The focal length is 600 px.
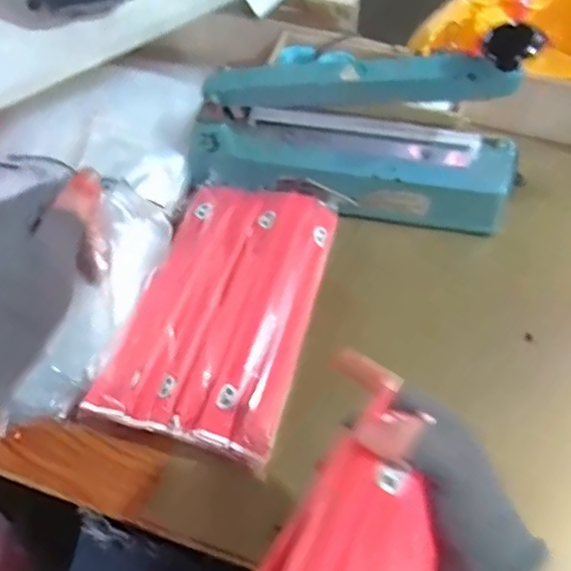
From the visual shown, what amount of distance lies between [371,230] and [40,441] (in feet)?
1.296

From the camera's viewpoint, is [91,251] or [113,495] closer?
[91,251]

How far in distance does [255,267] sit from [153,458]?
182mm

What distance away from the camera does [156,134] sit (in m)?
0.620

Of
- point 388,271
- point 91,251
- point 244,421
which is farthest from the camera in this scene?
point 388,271

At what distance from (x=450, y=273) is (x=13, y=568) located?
0.601 metres

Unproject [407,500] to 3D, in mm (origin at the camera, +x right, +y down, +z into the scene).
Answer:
(62, 108, 302)

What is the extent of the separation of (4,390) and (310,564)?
19.2 centimetres

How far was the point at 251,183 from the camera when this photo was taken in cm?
59.1

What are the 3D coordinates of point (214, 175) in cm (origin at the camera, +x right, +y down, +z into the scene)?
(-7.0, -10.9, 59.2)

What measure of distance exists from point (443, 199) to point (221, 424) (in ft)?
0.959

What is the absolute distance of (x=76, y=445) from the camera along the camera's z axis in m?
0.499

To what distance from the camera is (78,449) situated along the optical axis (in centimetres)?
49.9

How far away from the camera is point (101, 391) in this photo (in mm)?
494

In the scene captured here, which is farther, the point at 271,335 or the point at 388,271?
the point at 388,271

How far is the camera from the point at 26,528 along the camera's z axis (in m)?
0.699

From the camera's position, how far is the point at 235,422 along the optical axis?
468mm

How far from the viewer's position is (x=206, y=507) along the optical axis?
0.479m

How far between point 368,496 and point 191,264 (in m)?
0.293

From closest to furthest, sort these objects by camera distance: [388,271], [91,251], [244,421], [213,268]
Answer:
[91,251]
[244,421]
[213,268]
[388,271]

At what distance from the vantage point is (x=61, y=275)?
0.331 m

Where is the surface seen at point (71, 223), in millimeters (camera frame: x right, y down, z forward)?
(-116, -34, 325)

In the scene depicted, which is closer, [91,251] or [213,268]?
[91,251]
